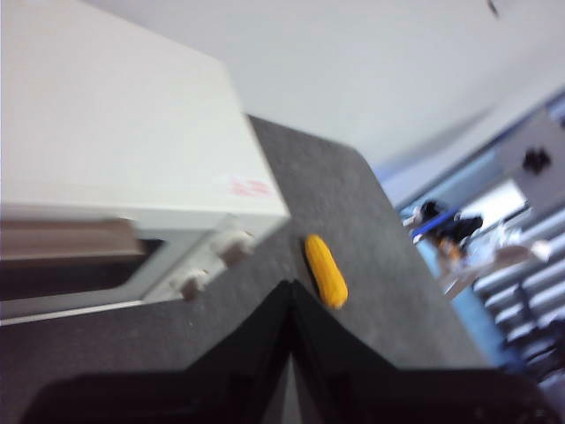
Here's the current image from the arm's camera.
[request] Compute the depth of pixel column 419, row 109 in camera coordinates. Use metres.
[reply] 1.121
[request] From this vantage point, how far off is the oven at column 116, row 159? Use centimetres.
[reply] 26.7
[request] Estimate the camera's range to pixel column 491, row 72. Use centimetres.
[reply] 109.7
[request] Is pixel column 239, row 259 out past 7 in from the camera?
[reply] yes
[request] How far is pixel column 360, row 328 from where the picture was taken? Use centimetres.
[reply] 69.0
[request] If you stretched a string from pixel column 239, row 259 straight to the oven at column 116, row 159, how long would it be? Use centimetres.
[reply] 14.3
